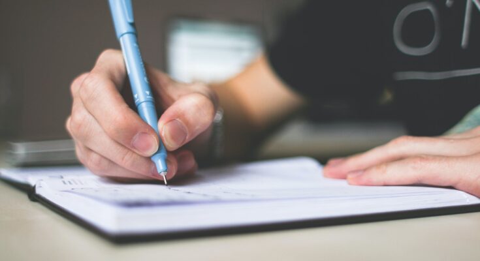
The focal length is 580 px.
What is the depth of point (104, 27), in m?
1.297
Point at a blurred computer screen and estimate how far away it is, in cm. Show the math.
Location: (209, 49)
Edge pixels: (166, 53), (261, 44)
Size in pixels = √((261 - 166)² + (53 - 44)²) = 95 px
Actual size ≈ 20.0 cm
Depth = focal length · actual size / size in pixels = 580 · 20.0 / 95 = 122.1 cm
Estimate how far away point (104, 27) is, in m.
1.297
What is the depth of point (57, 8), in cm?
124.5
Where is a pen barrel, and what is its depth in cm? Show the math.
Location: (140, 83)
Edge pixels: (125, 33), (160, 153)
Size in pixels = √((160 - 125)² + (153 - 33)²) = 125 px
Actual size ≈ 8.4 cm
Depth = focal length · actual size / size in pixels = 580 · 8.4 / 125 = 39.0 cm
